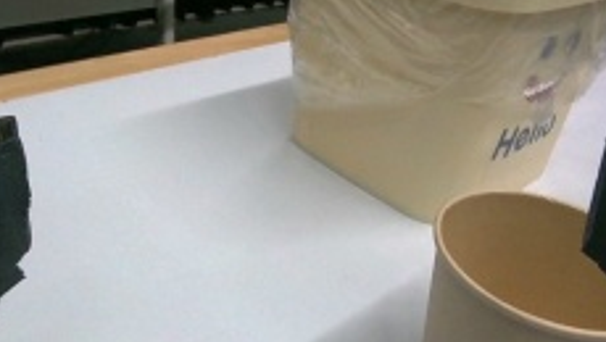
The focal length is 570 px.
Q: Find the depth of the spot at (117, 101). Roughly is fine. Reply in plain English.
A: I'd say 44 centimetres.
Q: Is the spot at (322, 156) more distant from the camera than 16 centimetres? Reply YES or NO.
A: YES
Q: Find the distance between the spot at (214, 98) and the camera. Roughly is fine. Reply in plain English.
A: 46 centimetres.
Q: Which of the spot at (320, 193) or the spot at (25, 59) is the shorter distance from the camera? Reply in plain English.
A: That would be the spot at (320, 193).
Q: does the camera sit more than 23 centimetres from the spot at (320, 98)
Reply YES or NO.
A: YES
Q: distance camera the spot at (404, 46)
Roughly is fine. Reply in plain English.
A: Maybe 30 centimetres.
